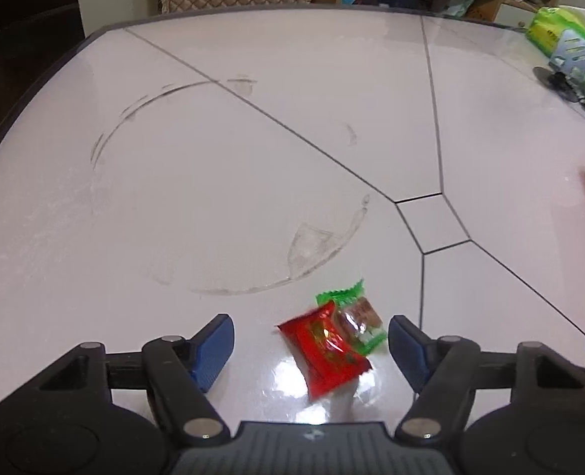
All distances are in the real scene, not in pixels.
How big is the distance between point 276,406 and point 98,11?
1356mm

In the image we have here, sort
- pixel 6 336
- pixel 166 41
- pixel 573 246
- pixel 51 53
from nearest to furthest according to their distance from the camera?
pixel 6 336
pixel 573 246
pixel 166 41
pixel 51 53

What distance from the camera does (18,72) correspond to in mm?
1504

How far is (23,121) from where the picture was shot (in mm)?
282

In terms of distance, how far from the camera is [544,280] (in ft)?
0.79

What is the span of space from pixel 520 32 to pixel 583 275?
578 mm

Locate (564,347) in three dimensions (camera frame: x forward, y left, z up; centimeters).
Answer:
(21.0, -19.6, -8.2)

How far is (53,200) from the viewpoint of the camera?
0.24m

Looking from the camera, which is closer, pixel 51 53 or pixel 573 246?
pixel 573 246

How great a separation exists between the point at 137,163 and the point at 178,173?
0.04m

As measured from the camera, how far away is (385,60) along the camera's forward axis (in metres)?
0.38

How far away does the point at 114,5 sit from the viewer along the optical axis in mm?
994

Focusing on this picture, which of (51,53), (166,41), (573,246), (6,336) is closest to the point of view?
(6,336)

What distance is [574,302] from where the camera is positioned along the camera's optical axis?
0.23 m

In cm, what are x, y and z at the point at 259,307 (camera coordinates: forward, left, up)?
(21.2, 1.9, -4.0)

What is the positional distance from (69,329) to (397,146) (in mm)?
281

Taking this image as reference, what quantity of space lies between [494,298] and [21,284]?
321mm

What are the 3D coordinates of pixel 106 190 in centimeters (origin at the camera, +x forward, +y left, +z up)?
(24.6, 13.5, 3.4)

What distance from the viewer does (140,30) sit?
38.2 cm

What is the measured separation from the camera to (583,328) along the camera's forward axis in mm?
218

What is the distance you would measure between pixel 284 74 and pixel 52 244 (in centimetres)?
25.9

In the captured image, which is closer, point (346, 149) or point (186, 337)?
point (186, 337)

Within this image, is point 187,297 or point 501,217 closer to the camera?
point 187,297
